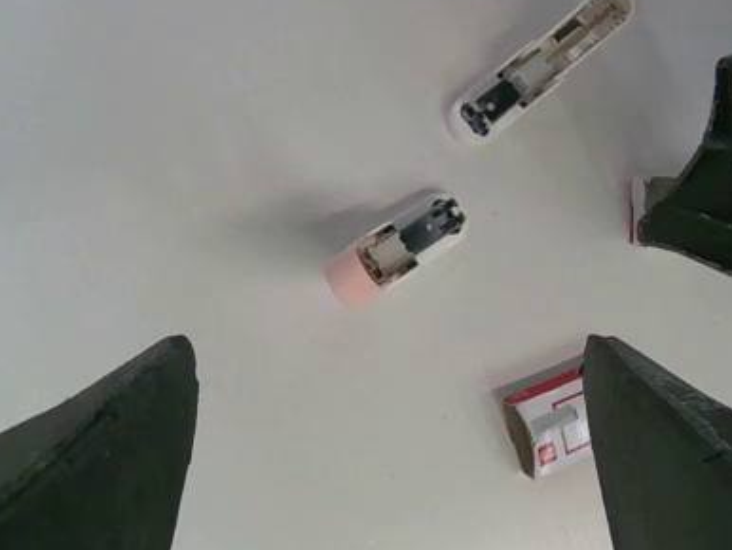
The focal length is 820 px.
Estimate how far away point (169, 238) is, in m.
0.37
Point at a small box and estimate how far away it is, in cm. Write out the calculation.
Location: (547, 423)
Opposite edges: (538, 377), (570, 463)
Span in the image = sqrt((570 - 538)**2 + (463 - 377)**2) = 92 px
Physical span ~ 4.3 cm
Distance = focal length * physical span / span in the image = 820 * 4.3 / 92 = 38.3 cm
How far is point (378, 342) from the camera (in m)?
0.39
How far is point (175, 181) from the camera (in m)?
0.37
